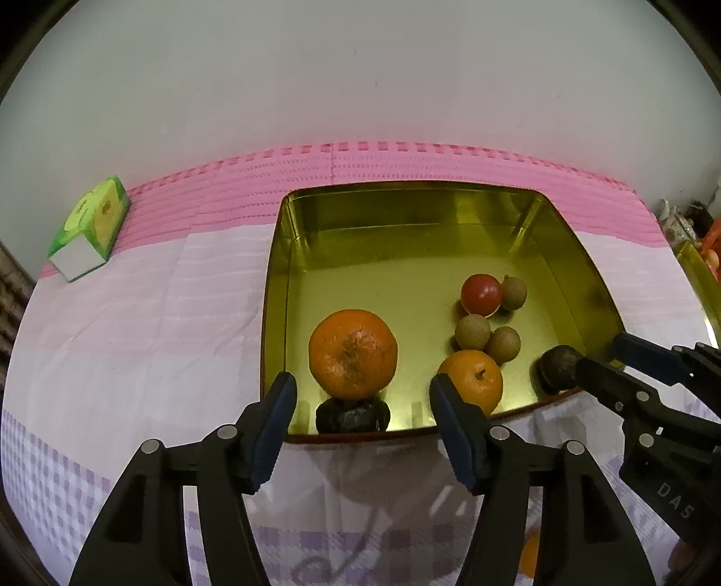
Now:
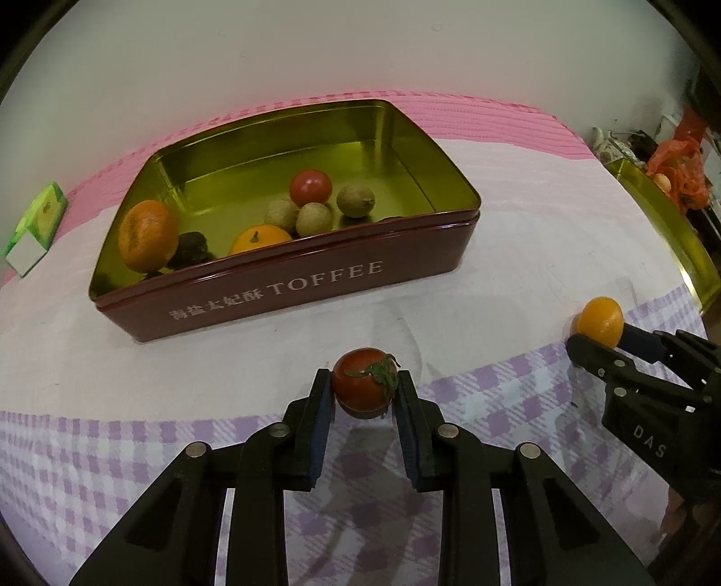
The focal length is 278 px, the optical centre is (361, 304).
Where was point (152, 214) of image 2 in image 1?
[373, 340]
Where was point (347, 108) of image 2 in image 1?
[505, 193]
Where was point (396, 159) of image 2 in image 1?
[543, 257]
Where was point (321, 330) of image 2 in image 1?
hidden
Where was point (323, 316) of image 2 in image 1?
hidden
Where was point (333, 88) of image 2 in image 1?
[457, 138]
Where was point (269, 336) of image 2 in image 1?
hidden
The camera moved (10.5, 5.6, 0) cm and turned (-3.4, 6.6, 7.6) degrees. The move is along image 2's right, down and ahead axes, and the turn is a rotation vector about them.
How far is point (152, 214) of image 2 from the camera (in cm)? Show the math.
Match in image 1: (373, 340)
Lens distortion: too large to triangulate
Depth by eye: about 11.1 cm
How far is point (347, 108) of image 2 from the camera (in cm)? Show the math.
Match in image 1: (505, 193)
Lens distortion: too large to triangulate
Depth by eye: about 21.1 cm
